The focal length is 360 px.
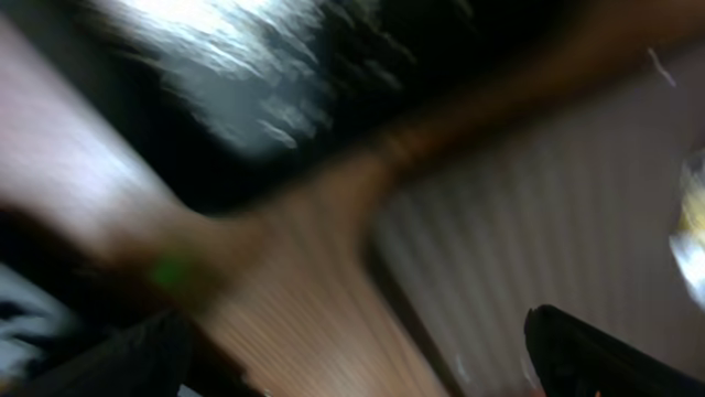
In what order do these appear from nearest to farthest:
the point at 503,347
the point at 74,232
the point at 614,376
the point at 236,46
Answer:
the point at 614,376
the point at 236,46
the point at 74,232
the point at 503,347

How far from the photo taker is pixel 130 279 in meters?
0.223

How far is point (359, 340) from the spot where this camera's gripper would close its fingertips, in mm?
203

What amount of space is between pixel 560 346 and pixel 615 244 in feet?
0.768

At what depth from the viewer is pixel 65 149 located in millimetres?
176

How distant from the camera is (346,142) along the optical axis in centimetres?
19.2

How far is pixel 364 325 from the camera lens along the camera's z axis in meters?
0.274

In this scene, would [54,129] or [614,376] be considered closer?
[614,376]

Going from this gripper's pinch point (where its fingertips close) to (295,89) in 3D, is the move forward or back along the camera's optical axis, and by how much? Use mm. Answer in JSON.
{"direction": "forward", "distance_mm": 78}

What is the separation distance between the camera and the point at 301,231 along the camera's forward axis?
22.0cm

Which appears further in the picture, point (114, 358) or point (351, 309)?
point (351, 309)

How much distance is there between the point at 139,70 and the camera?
159 mm

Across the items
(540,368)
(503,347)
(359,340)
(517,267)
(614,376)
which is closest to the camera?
(614,376)

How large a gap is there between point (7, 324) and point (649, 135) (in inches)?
15.08

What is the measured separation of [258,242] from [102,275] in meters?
0.098

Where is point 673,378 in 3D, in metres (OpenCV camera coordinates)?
(0.053, 0.030, 0.059)

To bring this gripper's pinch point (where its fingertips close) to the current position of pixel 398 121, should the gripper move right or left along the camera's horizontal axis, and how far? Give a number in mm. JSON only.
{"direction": "right", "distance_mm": 23}

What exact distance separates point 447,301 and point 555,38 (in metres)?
0.185

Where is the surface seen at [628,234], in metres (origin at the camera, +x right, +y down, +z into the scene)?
(0.199, 0.025, 0.258)

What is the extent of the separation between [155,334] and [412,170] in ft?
0.508

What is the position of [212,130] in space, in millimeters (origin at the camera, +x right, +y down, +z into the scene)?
(-72, -34, 178)

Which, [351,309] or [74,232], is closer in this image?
[74,232]

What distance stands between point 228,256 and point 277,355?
0.105 m

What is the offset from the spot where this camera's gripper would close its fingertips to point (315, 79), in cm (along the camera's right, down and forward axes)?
(-1.8, -9.1, 7.7)

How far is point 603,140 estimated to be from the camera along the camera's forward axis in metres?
0.213

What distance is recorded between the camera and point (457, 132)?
19.8 cm

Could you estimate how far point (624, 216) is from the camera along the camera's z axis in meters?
0.248
